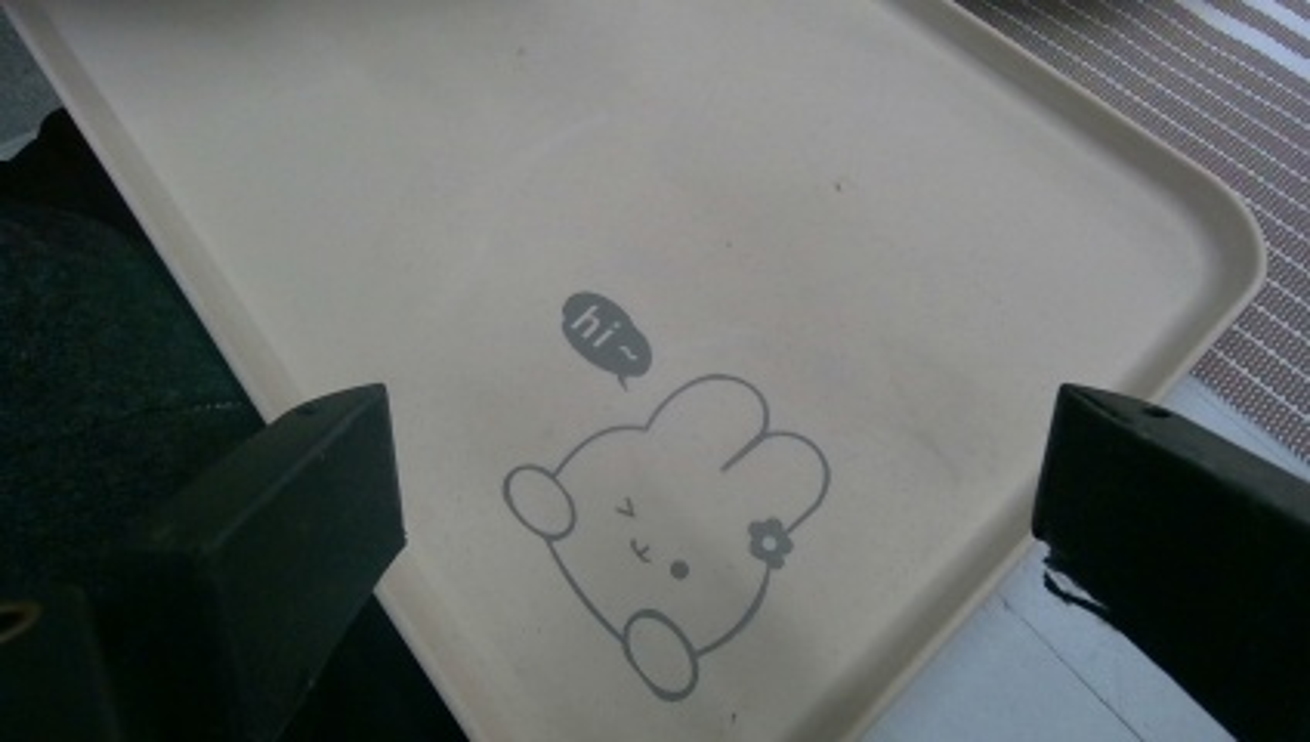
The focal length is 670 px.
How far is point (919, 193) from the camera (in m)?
0.219
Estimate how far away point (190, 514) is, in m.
0.061
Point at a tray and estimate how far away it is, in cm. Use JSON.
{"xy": [773, 187], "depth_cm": 21.8}
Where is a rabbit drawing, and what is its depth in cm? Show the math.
Pixel: (665, 524)
Edge pixels: (578, 599), (794, 434)
Size in pixels = sqrt((794 - 578)^2 + (599 - 434)^2) = 272 px
Physical size: about 7.0 cm
Depth = focal length * physical size / size in pixels = 670 * 7.0 / 272 = 17.2 cm
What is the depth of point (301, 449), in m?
0.072
